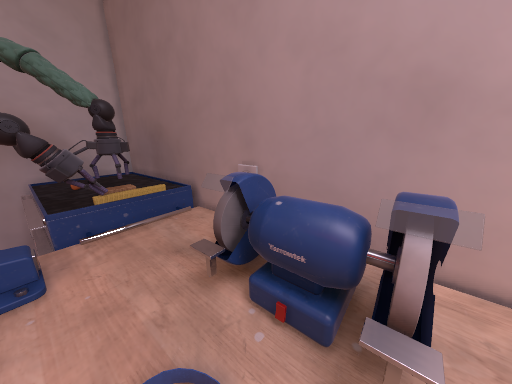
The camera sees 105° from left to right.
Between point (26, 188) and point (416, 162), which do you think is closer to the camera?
point (416, 162)

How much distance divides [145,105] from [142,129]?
14.2cm

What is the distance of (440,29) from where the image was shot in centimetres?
32.7

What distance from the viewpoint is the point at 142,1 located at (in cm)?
84.3

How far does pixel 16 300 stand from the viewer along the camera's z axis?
1.141ft

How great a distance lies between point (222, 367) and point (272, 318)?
0.10m

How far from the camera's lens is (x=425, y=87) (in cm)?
35.3

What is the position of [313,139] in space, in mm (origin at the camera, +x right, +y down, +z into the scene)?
(147, -134, 501)

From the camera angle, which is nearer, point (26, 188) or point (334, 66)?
point (334, 66)

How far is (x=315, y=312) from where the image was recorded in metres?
0.27

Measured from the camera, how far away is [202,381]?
0.746 feet

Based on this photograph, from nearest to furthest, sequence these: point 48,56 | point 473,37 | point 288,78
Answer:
point 473,37
point 288,78
point 48,56

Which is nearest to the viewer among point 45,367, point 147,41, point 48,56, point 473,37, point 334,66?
point 45,367

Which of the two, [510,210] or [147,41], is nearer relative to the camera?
[510,210]

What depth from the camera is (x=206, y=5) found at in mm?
628

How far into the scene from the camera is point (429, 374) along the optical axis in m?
0.16

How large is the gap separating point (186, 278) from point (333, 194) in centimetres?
39.7

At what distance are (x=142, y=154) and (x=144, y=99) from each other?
1.036 ft

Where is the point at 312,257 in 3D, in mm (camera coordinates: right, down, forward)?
(75, 87, 259)

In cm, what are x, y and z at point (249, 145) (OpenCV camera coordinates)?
(-2.1, -15.2, 63.8)

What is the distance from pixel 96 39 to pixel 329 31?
1327 mm

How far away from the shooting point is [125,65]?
3.498ft

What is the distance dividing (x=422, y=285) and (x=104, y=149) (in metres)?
0.90
